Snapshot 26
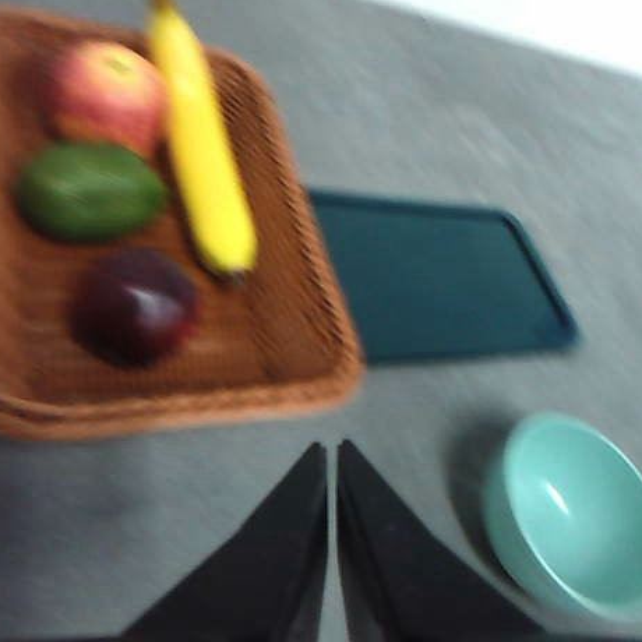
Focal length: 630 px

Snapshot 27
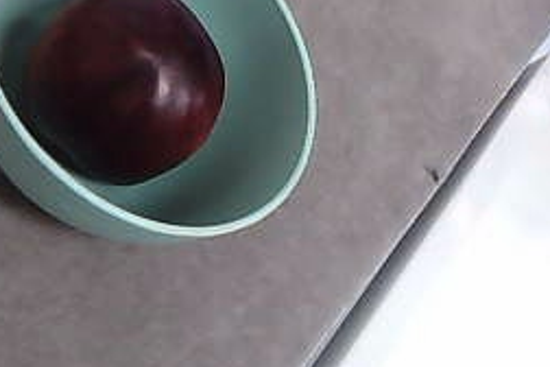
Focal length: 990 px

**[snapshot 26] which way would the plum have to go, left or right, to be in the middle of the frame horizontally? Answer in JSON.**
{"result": "right"}

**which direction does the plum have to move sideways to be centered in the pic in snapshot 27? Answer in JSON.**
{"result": "right"}

